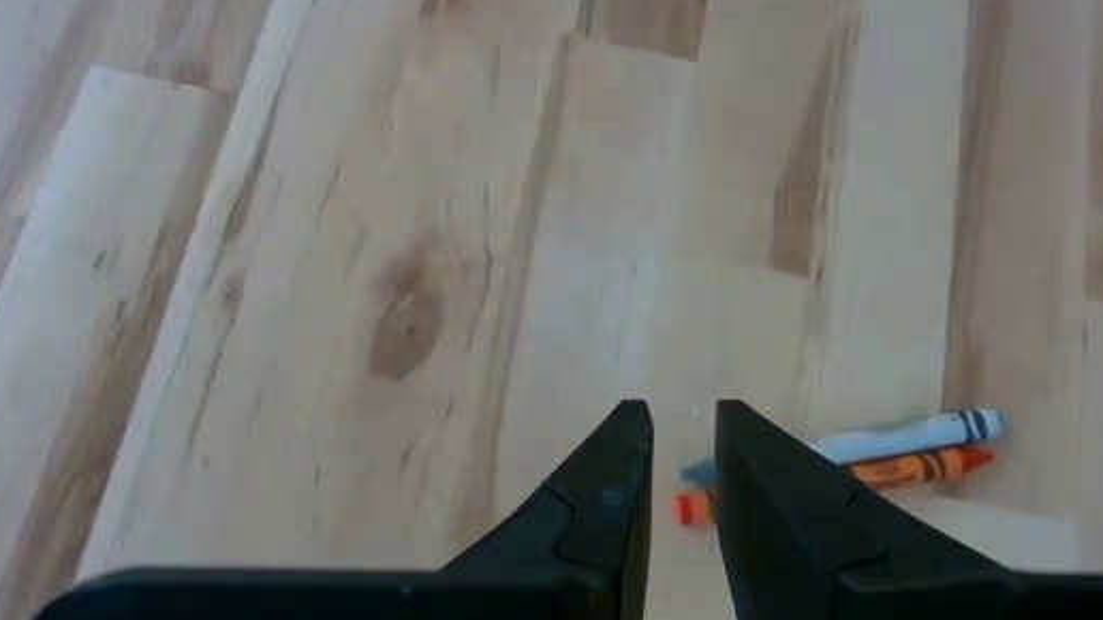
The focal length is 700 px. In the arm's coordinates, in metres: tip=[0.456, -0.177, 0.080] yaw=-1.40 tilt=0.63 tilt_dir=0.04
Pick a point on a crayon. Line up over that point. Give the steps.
Crayon: at (945, 462)
Going straight down, the gripper lands at: (634, 468)
Gap right in the image ≈ 0.086 m
Gap up in the image ≈ 0.001 m
Image right, in the arm's axes = (cos(yaw), sin(yaw)) = (cos(-1.40), sin(-1.40)) = (0.170, -0.985)
Image up, in the arm's axes = (-sin(yaw), cos(yaw)) = (0.985, 0.170)
Move = gap right × image right + gap up × image up = 0.086 × (0.170, -0.985) + 0.001 × (0.985, 0.170) = (0.016, -0.085) m
Target = tip + move = (0.456, -0.177) + (0.016, -0.085) = (0.472, -0.262) m
Distance to move = √(0.016² + (-0.085)²) = 0.086 m
Already lined up (within 0.02 m)? 0.086 ≥ 0.02, so no
